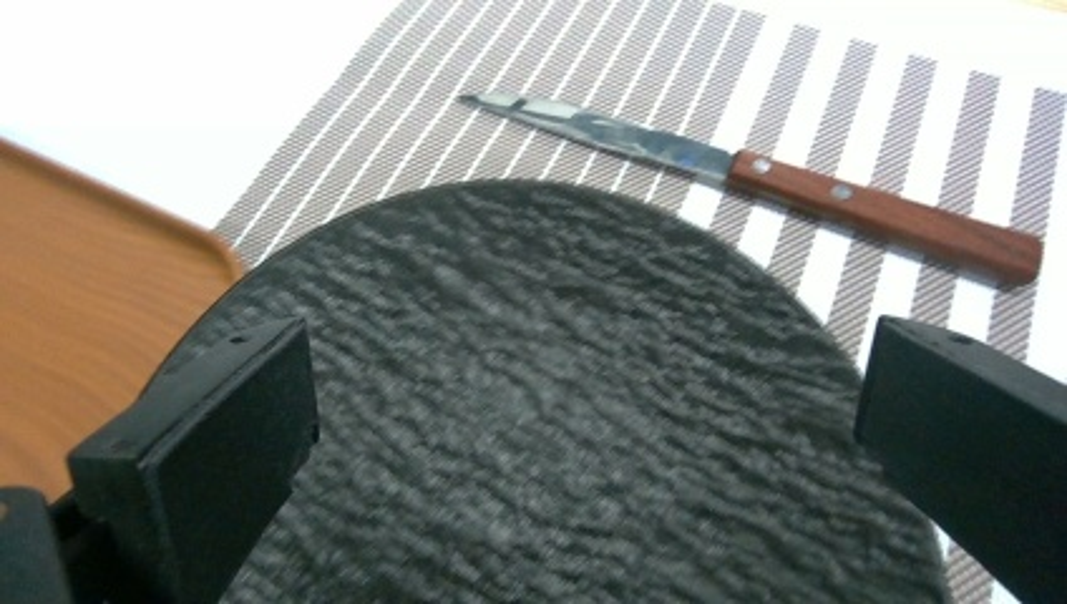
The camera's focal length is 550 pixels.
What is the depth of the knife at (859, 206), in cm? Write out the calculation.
True span ≈ 17.6 cm
Edges: (533, 98), (1037, 266)
Span in pixels = √((1037 - 533)² + (266 - 98)²) = 531 px
Depth = focal length × true span / span in pixels = 550 × 17.6 / 531 = 18.2 cm
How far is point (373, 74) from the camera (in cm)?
22.7
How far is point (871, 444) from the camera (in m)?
0.088
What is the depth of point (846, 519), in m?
0.131
